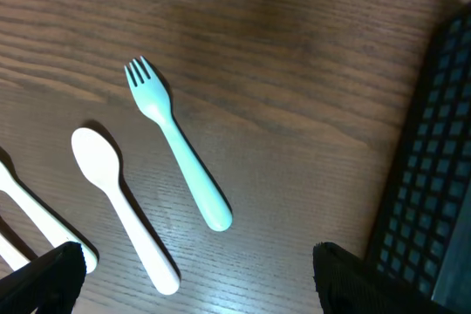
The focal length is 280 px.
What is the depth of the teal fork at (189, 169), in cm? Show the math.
Physical size ≈ 15.8 cm
Edge pixels: (132, 61), (222, 230)
Size in the image = √((222 − 132)² + (230 − 61)²) = 191 px
Distance = focal length × physical size / size in the image = 280 × 15.8 / 191 = 23.2 cm
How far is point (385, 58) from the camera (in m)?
0.225
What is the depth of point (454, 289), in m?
0.156
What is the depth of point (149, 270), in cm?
24.3
